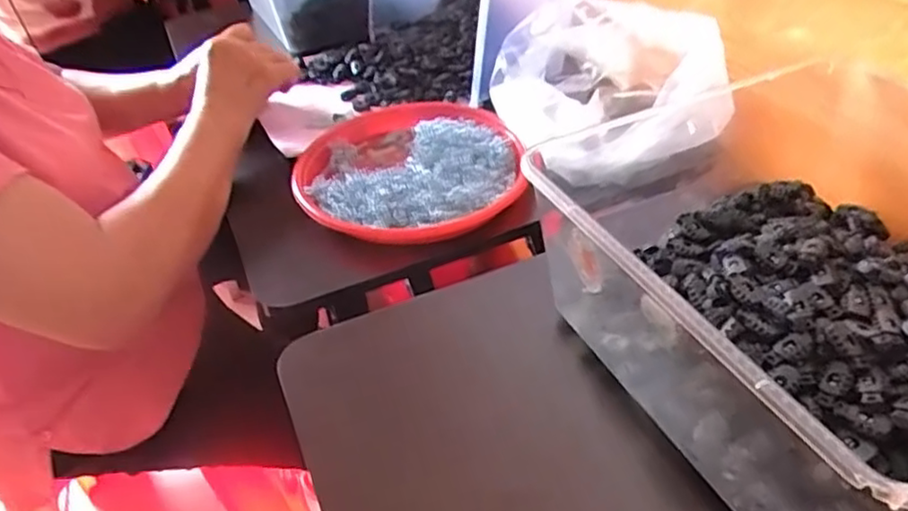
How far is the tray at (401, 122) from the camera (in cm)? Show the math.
Edges: (291, 184), (520, 163)
True span ≈ 23.9 cm
Apparent span = √((520 - 291)² + (184 - 163)²) = 230 px
Focal length ≈ 670 px
Depth = focal length · true span / apparent span = 670 · 23.9 / 230 = 69.6 cm
